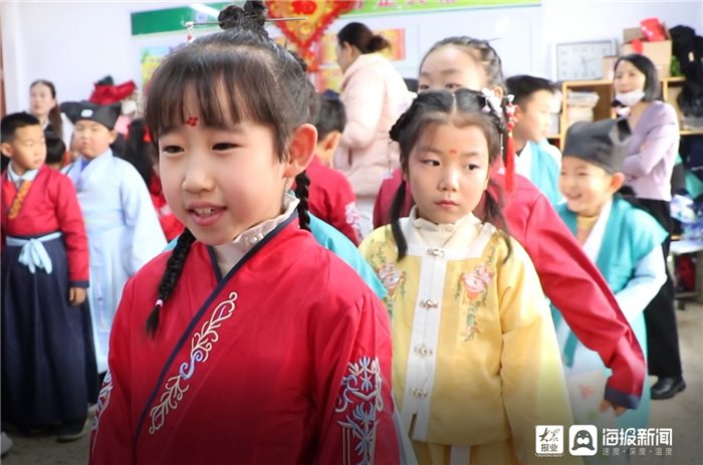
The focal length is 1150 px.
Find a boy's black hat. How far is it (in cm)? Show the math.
Pixel: (600, 143)
Edges: (566, 139), (627, 146)
Apparent span = sqrt((627 - 566)^2 + (146 - 139)^2) = 61 px
Actual span ≈ 18.2 cm
Distance from the camera = focal length * actual span / apparent span = 1150 * 18.2 / 61 = 343.1 cm
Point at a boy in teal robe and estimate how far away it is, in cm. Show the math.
Pixel: (610, 252)
Edges: (604, 123), (613, 460)
Apparent span = sqrt((613 - 604)^2 + (460 - 123)^2) = 337 px
Actual span ≈ 102.7 cm
Distance from the camera = focal length * actual span / apparent span = 1150 * 102.7 / 337 = 350.5 cm
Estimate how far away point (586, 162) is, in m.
3.461
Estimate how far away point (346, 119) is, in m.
3.316
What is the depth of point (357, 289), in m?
2.390
